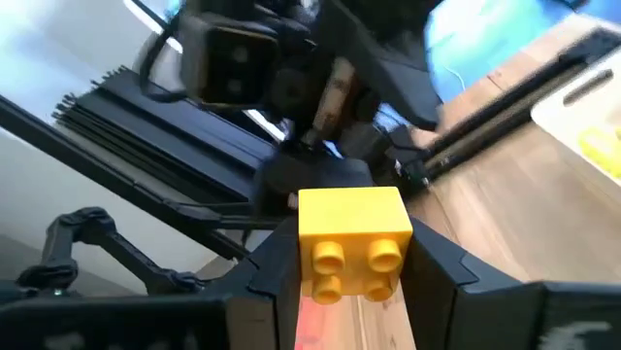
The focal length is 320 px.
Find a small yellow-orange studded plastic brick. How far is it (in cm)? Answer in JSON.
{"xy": [354, 224], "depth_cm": 9.2}
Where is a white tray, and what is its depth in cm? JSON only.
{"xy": [564, 118], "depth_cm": 39.5}
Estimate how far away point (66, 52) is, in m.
2.743
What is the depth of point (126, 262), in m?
0.846
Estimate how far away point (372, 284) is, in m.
0.099
